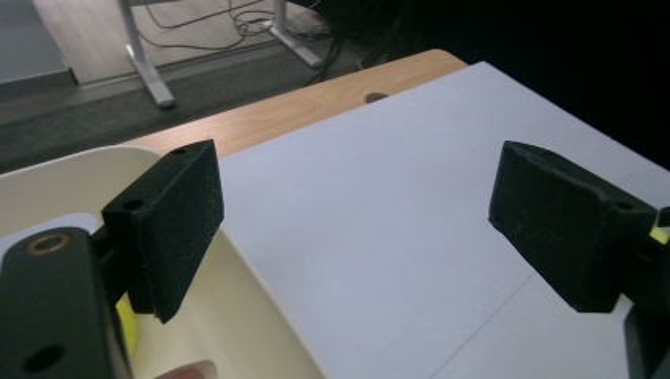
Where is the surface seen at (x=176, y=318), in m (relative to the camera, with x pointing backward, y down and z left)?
(-0.267, 0.102, 0.123)

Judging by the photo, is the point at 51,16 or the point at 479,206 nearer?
the point at 479,206

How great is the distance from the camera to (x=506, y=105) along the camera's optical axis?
0.559 m

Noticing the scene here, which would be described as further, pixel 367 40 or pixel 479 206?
pixel 367 40

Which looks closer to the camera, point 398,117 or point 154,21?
point 398,117

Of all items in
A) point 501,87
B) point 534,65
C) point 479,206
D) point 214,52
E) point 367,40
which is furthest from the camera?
point 367,40

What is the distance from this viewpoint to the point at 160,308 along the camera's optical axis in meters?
0.073

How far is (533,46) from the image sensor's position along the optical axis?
1148 millimetres

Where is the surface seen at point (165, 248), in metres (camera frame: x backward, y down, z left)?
(-0.072, 0.013, 0.035)

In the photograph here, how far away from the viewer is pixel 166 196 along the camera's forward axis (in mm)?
72

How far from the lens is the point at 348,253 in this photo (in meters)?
0.332

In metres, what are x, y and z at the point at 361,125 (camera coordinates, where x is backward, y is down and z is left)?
(-0.469, -0.087, -0.038)

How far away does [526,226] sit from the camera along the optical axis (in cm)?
8.7

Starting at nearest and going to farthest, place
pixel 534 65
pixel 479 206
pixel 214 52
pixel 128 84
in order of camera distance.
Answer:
1. pixel 479 206
2. pixel 534 65
3. pixel 128 84
4. pixel 214 52

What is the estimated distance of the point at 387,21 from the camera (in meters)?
1.716

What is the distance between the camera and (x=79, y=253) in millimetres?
61

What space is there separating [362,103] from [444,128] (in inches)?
5.22

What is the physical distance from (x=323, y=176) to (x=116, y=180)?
0.229m

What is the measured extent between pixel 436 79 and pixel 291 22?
6.022ft

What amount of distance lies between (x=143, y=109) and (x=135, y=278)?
5.182ft

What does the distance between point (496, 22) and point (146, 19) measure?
1.834m

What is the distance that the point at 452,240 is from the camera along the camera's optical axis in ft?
1.178

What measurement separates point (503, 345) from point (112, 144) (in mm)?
1399
